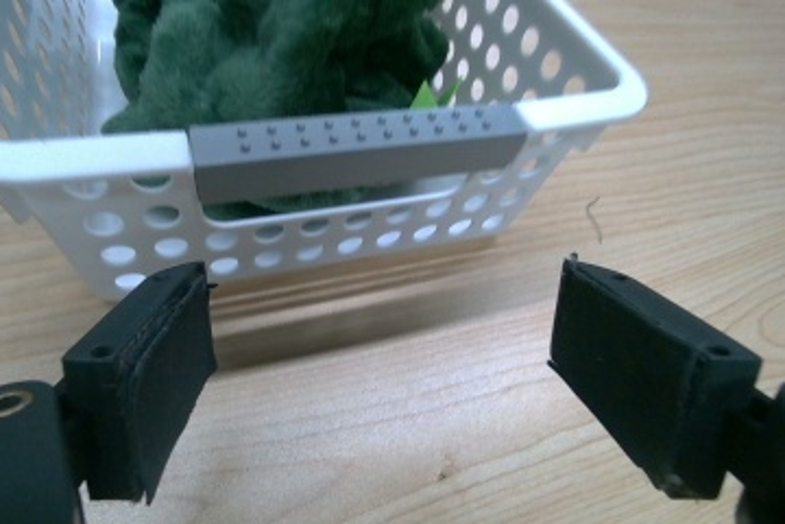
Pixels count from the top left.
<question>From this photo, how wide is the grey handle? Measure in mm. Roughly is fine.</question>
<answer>16 millimetres</answer>
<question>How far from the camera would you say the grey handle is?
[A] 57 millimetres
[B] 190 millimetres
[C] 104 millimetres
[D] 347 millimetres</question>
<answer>[C]</answer>
